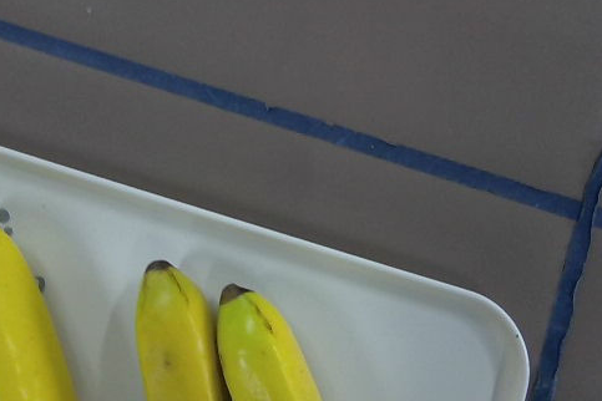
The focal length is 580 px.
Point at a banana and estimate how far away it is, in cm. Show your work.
Location: (274, 392)
Edge pixels: (230, 391), (306, 364)
Size in the image = √((306 - 230)² + (391 - 364)²) = 81 px
Physical size ≈ 3.5 cm
Distance = focal length · physical size / size in the image = 580 · 3.5 / 81 = 25.1 cm
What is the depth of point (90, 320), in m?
0.285
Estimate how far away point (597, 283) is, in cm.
27.7
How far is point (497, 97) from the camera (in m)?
0.293
